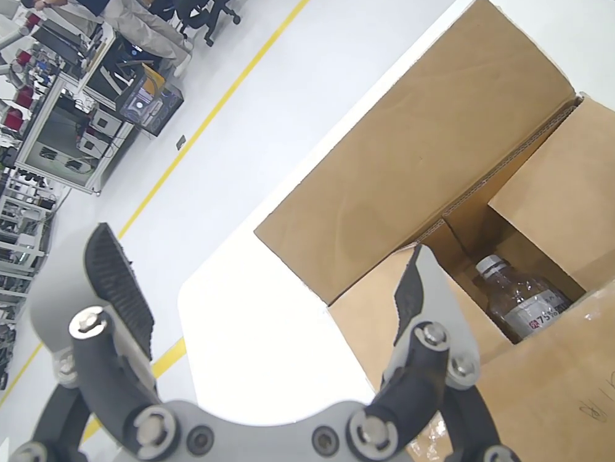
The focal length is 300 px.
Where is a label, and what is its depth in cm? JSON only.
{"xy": [538, 310], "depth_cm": 28.4}
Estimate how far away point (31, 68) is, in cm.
275.2
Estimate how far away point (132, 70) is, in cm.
268.3
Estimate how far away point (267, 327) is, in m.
0.57
